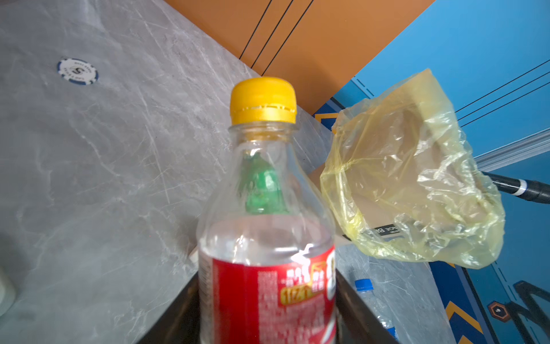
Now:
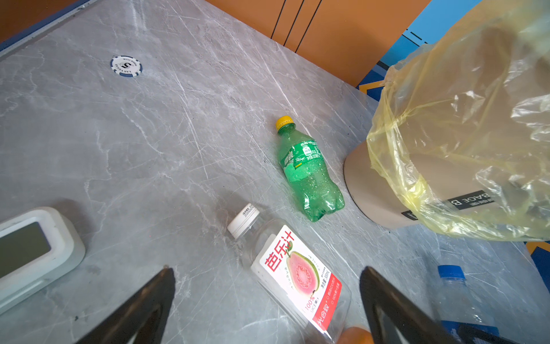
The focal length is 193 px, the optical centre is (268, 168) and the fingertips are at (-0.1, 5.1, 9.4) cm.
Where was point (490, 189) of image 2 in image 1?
[402, 229]
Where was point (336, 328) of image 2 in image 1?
out of view
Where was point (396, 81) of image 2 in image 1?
[344, 131]
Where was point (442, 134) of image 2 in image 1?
[375, 181]
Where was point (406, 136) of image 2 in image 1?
[350, 179]
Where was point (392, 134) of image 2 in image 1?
[340, 176]
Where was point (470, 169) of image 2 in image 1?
[391, 212]
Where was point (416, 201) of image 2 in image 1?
[354, 231]
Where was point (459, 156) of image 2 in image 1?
[385, 201]
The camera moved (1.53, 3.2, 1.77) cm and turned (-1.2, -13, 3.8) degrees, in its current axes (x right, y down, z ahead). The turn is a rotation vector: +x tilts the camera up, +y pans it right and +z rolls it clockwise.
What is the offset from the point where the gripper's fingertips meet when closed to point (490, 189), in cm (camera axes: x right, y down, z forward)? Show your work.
Same point in image 1: (402, 229)
Lens distortion: small, but non-square pixels can throw off triangulation
Estimated depth ~ 16.3 cm
Right of the camera ~ 18.8 cm
Down from the camera ~ 1.6 cm
From the fingertips = (right, down, depth) - fingertips = (18.8, 1.6, 16.3) - (-0.1, 5.1, 9.4) = (18.9, -3.5, 6.9) cm
Is that point where the fingertips would close? no
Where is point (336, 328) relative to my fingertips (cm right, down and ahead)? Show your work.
Same point in image 1: out of view, so can't triangulate
Estimated depth ~ 20.6 cm
Right of the camera ~ 7.3 cm
Down from the camera ~ 15.9 cm
From the fingertips = (right, down, depth) - fingertips = (7.3, 15.9, 20.6) - (-0.1, 5.1, 9.4) = (7.4, 10.8, 11.2) cm
Is that point where the fingertips would close? no
